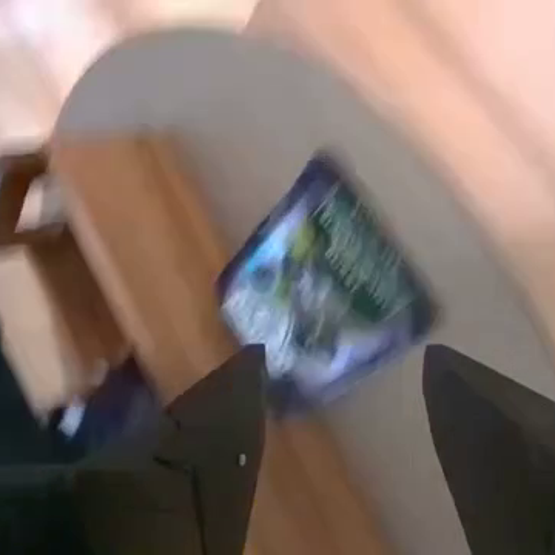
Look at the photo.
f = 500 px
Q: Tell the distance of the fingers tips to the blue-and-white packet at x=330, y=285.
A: 57 millimeters
